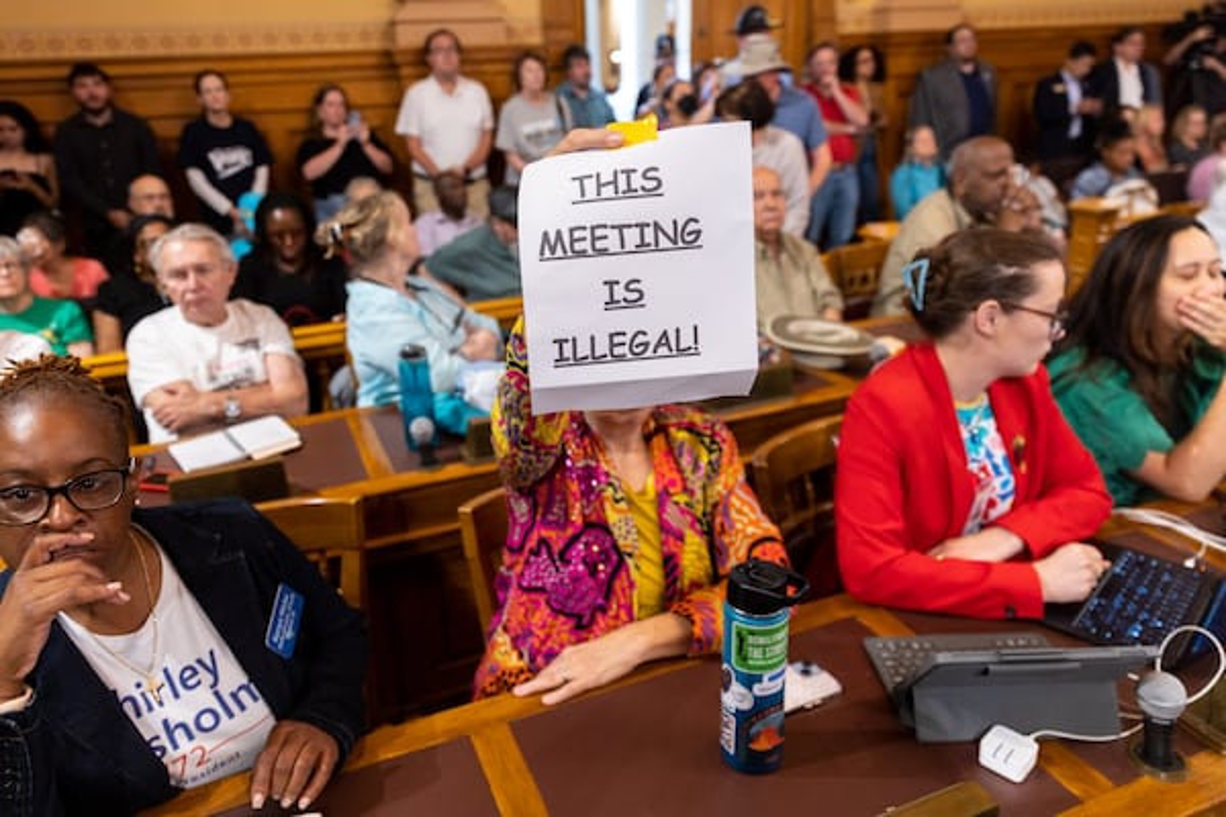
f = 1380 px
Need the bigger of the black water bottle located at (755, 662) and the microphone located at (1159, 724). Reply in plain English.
Going with the black water bottle.
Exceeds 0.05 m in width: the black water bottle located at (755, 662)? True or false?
True.
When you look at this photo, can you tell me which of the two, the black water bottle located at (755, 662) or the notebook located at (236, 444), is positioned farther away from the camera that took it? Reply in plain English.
The notebook is the more distant one.
